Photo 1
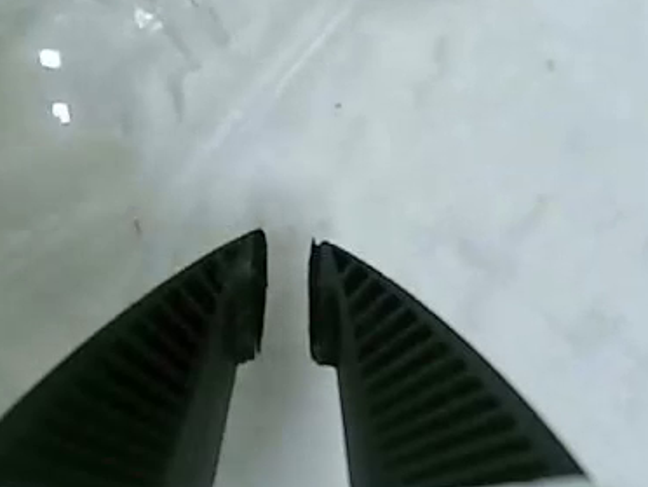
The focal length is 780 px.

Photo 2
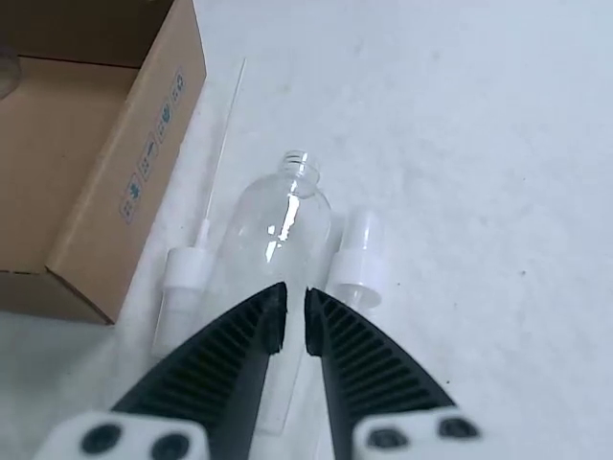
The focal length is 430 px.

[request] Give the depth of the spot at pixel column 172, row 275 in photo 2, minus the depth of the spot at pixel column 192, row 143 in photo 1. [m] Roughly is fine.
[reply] 0.04
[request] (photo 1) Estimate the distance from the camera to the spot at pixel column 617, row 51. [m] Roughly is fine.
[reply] 0.14
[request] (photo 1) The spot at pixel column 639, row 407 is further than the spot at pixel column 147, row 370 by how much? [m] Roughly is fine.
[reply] 0.04
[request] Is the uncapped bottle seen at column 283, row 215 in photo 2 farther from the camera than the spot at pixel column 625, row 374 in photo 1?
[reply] Yes.
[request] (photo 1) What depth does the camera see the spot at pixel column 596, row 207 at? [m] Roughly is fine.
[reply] 0.14
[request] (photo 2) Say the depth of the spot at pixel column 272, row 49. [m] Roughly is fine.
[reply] 0.29
